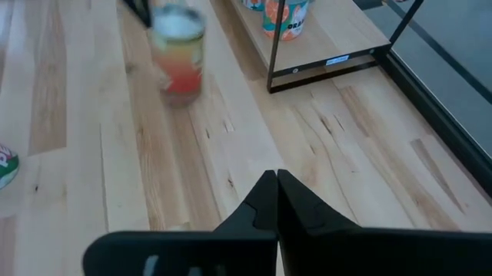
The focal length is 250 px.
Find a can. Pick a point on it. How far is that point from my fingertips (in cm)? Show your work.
Where the fingertips would meet: at (273, 182), depth ~ 10.9 cm
Can: at (178, 22), depth ~ 28.0 cm
Ahead = object depth - fingertip depth = 28.0 - 10.9 = 17.1 cm
Right of the fingertips ~ -9.0 cm
Down from the fingertips ~ -15.1 cm
Straight-line distance = sqrt(ahead**2 + right**2 + down**2) = sqrt(17.1**2 + (-9.0)**2 + (-15.1)**2) = 24.5 cm
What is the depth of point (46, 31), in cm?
43.5
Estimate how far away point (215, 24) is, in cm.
45.7
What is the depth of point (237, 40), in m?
0.44
